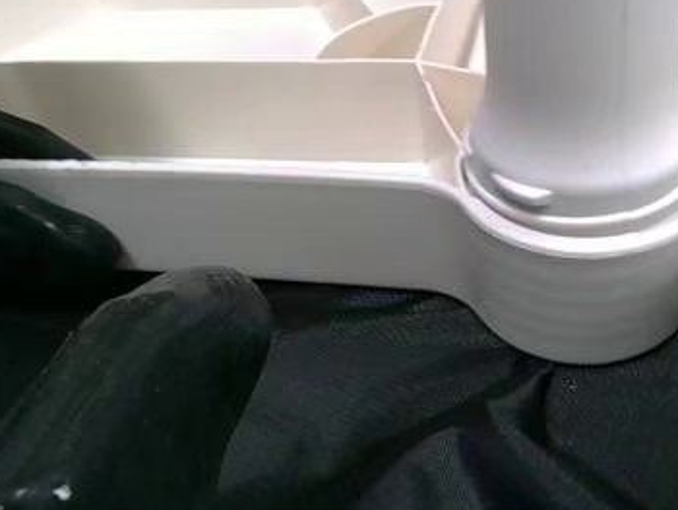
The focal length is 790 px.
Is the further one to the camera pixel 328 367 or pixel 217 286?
pixel 328 367

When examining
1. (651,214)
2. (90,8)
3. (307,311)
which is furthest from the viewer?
(90,8)

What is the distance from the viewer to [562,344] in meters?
0.140

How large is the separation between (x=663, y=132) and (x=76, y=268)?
126 millimetres

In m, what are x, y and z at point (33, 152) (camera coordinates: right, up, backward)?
(-0.068, 0.023, -0.183)

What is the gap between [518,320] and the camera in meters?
0.142

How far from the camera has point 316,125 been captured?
17.8cm

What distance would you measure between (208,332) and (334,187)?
0.233ft

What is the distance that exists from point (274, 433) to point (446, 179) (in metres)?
0.056

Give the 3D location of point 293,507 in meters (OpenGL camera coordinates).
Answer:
(-0.007, -0.041, -0.132)

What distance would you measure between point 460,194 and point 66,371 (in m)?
0.085

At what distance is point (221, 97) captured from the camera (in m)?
0.182

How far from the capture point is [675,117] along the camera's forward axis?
11.9 cm

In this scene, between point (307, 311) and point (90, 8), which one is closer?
point (307, 311)

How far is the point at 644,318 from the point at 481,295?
31 millimetres

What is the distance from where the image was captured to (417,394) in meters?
0.148

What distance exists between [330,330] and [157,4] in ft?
0.579

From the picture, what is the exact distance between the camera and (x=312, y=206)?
15.7 cm

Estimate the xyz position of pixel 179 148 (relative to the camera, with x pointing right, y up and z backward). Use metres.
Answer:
(-0.039, 0.026, -0.196)

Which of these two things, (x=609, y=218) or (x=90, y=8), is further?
(x=90, y=8)

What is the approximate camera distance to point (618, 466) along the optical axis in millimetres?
124

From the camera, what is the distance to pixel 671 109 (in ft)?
0.384

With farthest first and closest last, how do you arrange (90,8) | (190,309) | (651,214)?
(90,8)
(651,214)
(190,309)
